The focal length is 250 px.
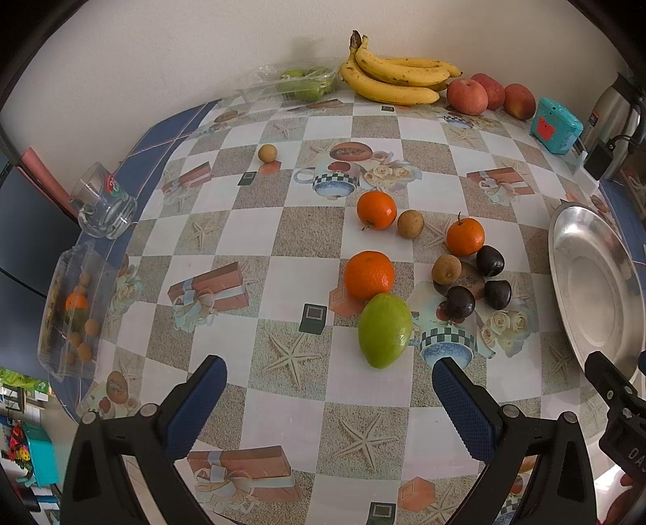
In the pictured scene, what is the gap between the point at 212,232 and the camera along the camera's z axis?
25.3cm

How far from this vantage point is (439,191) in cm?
23.6

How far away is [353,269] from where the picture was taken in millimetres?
183

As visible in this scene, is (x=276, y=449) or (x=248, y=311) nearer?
(x=276, y=449)

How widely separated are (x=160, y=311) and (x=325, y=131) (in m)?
0.309

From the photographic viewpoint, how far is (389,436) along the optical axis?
0.157m

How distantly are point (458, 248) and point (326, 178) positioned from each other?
0.160 metres

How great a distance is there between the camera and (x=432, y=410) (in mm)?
160

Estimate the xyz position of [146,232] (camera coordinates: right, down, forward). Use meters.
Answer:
(-0.253, -0.074, 0.276)

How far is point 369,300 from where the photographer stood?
186 mm

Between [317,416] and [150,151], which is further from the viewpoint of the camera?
[150,151]

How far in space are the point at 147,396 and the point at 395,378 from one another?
0.244 meters

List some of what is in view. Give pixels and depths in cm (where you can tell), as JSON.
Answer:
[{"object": "glass mug", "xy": [106, 206]}, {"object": "green mango", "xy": [384, 330], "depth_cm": 15.9}]

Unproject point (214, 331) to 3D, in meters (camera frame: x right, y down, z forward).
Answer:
(-0.103, 0.043, 0.208)

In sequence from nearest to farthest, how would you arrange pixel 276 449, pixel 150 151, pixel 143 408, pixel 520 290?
pixel 143 408, pixel 276 449, pixel 520 290, pixel 150 151

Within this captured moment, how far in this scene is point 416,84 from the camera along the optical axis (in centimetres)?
27.8

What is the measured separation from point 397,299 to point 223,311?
0.499 ft

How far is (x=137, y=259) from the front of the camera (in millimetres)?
260
